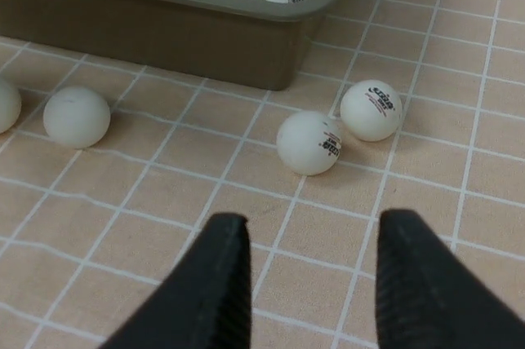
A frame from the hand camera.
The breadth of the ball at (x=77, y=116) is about 4.1 cm.
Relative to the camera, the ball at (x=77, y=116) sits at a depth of 46.1 cm.
